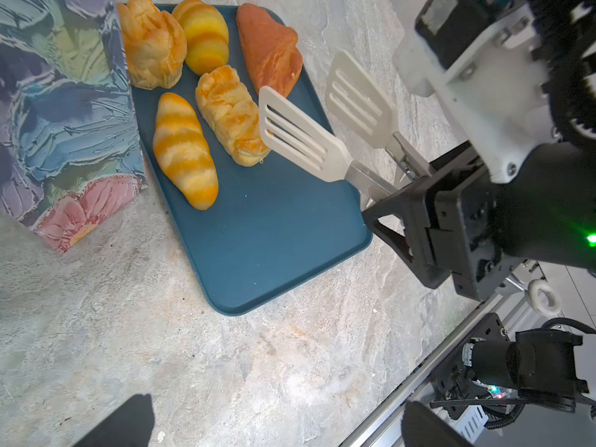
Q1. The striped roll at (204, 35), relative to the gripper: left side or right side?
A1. left

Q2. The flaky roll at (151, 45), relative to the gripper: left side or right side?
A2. left

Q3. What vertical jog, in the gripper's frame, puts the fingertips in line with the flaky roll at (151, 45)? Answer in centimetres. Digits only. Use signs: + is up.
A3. 14.2

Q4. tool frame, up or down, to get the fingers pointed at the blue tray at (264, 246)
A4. down

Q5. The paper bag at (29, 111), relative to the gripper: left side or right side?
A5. left

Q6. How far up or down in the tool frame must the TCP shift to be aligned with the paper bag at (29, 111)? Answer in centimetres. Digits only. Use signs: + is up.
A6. 8.5

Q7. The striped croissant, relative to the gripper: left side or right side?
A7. left

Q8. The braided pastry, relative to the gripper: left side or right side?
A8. left

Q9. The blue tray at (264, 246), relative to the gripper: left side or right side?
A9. left

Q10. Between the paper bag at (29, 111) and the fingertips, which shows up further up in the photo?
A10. the paper bag at (29, 111)

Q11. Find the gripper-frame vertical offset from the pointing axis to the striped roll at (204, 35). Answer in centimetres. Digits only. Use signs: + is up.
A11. 15.9

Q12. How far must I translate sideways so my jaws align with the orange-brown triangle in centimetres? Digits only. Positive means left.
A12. 0.8

